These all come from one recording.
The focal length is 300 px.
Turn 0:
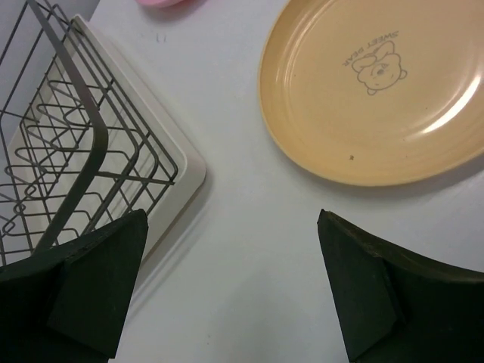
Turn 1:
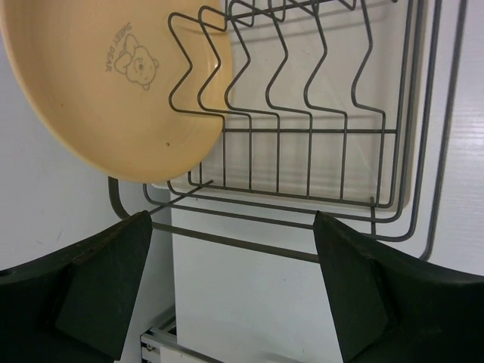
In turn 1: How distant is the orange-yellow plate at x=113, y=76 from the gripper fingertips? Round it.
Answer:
0.15 meters
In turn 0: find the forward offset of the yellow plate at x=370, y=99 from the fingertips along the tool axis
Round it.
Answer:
0.11 meters
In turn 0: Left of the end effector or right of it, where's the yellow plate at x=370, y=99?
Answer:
right
